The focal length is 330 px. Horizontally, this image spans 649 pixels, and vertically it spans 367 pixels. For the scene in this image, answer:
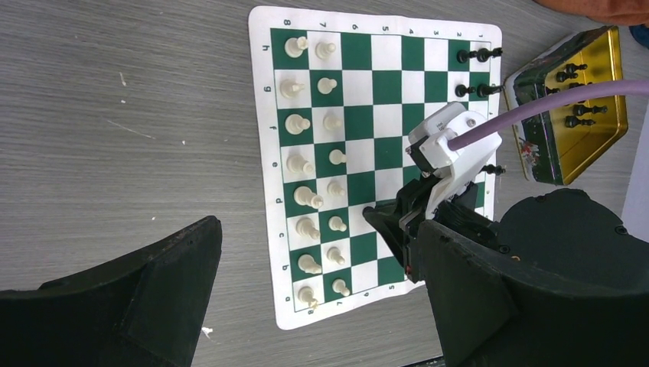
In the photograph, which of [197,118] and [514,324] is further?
[197,118]

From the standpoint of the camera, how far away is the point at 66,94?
0.25m

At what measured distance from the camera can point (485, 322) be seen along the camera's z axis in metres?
0.09

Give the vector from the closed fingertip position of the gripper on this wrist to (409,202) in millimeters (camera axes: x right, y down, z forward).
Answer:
(68, -5, 107)

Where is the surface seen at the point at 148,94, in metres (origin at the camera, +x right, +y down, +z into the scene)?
(-0.147, -0.076, 0.275)

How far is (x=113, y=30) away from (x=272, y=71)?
13.1cm

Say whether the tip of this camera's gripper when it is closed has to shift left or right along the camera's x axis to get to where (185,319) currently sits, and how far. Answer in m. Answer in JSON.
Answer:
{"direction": "left", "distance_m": 0.044}

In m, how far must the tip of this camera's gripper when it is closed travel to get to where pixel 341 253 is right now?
0.24

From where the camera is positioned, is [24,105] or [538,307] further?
[24,105]

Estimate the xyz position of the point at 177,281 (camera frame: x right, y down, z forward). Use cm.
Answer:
(-4.7, 3.1, 10.5)

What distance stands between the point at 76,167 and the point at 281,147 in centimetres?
17.2

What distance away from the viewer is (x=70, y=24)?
24.6cm

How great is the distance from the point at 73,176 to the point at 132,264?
230mm

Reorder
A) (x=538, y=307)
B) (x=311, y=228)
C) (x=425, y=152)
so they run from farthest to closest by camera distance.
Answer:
(x=311, y=228), (x=425, y=152), (x=538, y=307)

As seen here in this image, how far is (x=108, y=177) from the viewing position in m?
0.27

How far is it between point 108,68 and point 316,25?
0.19 meters

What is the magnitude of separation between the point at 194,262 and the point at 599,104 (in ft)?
2.08

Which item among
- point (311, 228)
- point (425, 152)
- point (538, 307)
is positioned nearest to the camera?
point (538, 307)

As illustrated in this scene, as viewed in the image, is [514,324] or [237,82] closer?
[514,324]

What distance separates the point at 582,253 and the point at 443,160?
8.6 cm

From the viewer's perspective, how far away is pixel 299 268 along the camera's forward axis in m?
0.36

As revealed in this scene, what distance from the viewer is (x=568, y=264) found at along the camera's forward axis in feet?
0.51

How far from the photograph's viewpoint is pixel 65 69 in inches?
9.81

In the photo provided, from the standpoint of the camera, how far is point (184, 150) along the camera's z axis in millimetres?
294

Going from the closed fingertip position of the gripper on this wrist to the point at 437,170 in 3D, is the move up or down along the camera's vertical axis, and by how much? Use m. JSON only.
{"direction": "up", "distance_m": 0.028}

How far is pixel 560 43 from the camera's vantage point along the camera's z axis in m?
0.47

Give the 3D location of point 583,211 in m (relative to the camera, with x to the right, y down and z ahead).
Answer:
(0.130, 0.013, 0.163)
